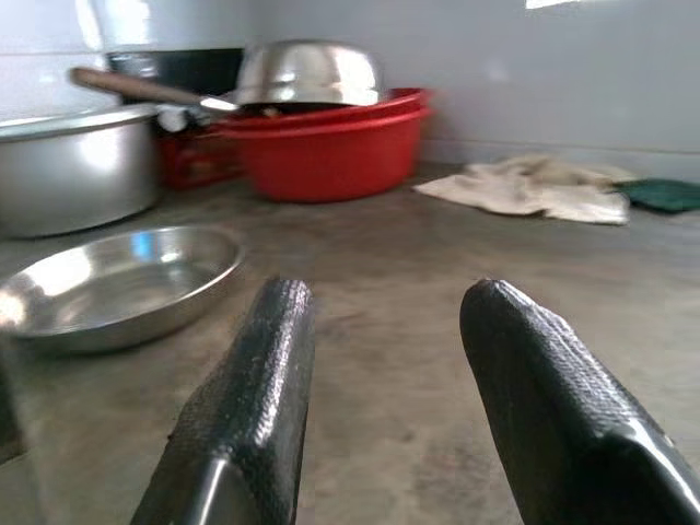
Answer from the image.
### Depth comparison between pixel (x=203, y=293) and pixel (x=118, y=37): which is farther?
Pixel (x=118, y=37) is the more distant one.

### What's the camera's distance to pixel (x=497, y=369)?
Its depth is about 8.3 cm.

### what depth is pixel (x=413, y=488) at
16.4 cm, roughly.

